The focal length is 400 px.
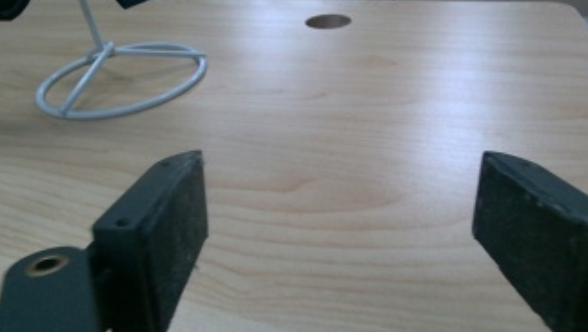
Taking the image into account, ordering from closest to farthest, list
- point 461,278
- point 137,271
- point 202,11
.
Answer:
point 137,271, point 461,278, point 202,11

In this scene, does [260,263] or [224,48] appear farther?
[224,48]

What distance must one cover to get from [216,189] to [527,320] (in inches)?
6.01

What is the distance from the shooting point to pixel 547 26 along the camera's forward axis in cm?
36.0

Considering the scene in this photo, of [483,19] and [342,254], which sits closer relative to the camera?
[342,254]

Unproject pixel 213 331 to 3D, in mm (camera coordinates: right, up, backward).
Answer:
(-30, -62, -151)

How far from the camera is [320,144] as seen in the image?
239 mm

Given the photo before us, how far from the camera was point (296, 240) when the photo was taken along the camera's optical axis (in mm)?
182

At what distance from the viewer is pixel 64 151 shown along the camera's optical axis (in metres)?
0.257

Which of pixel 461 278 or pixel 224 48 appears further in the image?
pixel 224 48

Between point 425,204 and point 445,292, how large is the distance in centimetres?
4.9

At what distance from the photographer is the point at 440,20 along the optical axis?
0.392 metres

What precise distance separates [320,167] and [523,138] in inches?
4.82

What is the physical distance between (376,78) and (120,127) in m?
0.189

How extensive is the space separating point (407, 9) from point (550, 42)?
153 millimetres

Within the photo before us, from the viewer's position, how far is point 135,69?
13.97 inches

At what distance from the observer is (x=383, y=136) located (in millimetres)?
239

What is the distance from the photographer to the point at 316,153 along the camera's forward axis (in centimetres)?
23.1

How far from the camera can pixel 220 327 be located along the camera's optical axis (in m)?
0.152

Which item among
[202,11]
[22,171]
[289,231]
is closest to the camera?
[289,231]

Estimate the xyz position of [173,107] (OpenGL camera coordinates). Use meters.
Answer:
(-0.088, 0.043, -0.291)

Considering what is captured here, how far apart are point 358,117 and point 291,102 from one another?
52 millimetres

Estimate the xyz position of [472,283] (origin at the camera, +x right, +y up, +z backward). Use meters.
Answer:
(0.072, -0.047, -0.156)
